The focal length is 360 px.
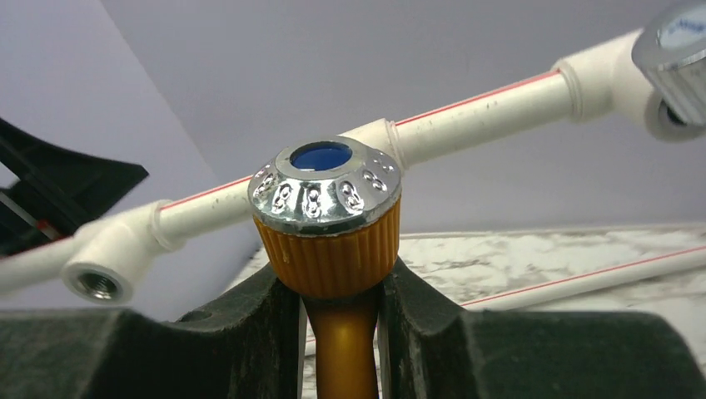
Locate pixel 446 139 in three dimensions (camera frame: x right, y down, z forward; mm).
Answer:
(47, -32, 184)

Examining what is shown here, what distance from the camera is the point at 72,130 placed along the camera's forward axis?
2.112 ft

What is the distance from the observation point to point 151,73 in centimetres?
78.8

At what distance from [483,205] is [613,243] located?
207 mm

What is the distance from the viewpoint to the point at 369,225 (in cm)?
8.2

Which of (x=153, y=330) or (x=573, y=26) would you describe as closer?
(x=153, y=330)

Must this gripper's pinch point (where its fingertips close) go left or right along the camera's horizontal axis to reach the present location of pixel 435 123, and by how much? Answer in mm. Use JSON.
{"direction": "right", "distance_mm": 46}

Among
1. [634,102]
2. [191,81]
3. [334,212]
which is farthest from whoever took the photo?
[191,81]

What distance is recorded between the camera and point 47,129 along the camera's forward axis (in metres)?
0.61

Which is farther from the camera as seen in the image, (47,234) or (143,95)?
(143,95)

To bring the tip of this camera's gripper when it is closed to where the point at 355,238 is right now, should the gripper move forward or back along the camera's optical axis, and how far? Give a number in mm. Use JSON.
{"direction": "back", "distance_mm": 68}

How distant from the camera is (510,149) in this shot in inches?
22.98

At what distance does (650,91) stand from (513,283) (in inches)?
18.65

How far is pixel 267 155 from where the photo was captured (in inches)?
31.51

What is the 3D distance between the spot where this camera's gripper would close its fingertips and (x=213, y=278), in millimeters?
817

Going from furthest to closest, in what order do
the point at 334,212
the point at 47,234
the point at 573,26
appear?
the point at 573,26 → the point at 47,234 → the point at 334,212

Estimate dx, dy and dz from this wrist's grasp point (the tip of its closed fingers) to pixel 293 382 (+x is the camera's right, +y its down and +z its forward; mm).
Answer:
(-11, 29, -54)

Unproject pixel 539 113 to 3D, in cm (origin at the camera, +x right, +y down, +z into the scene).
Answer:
(9.1, -4.3, 17.7)

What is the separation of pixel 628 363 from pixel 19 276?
321 mm

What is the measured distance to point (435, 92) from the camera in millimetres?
574

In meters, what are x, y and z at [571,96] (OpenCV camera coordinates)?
(0.103, -0.050, 0.171)

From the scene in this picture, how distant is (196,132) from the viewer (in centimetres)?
84.5

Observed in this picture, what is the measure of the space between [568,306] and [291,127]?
565 mm

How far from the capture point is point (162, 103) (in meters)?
0.81

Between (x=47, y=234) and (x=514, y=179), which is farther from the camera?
(x=514, y=179)

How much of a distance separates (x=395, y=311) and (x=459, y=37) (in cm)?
52.6

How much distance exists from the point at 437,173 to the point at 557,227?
0.23 m
